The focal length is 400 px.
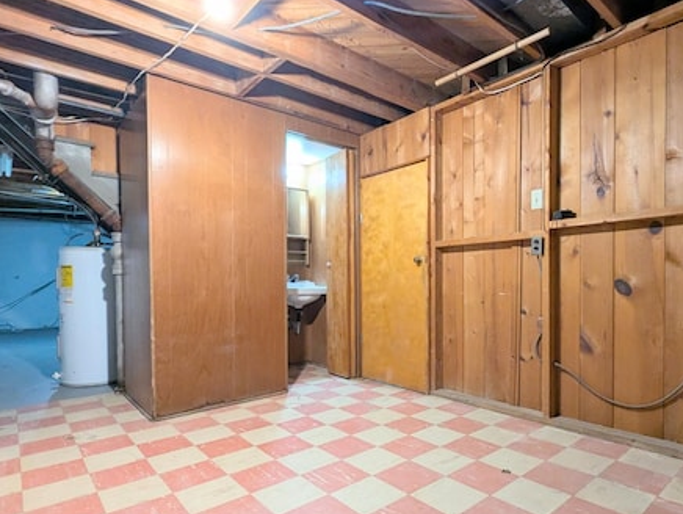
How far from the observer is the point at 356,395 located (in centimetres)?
314

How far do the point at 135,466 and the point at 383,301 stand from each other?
2124 mm

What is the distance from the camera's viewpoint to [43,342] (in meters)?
6.49

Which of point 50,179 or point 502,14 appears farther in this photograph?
point 50,179

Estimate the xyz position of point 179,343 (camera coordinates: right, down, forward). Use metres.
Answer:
(-1.07, 0.60, 2.84)

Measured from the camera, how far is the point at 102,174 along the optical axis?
359cm

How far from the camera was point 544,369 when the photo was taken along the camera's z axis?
2.35 meters

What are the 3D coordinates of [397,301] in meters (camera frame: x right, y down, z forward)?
(0.50, 0.40, 3.40)

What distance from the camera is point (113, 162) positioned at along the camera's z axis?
3675 millimetres

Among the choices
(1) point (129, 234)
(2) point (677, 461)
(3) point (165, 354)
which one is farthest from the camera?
(1) point (129, 234)

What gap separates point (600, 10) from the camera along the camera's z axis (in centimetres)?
205

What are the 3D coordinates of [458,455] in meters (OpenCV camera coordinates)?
(0.61, 1.03, 1.96)

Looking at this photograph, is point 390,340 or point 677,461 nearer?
point 677,461

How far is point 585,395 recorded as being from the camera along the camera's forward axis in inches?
88.1

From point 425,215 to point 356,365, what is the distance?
5.08 ft

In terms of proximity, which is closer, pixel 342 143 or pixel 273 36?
pixel 273 36

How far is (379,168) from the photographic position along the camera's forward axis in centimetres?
364

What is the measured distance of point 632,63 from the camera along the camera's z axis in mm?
2150

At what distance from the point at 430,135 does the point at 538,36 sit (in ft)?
3.36

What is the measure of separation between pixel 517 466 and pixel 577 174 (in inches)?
67.8

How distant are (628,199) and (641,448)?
136 cm

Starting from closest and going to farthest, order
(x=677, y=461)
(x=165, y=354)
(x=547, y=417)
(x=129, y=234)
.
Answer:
(x=677, y=461)
(x=547, y=417)
(x=165, y=354)
(x=129, y=234)

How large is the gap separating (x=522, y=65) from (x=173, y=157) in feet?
8.33
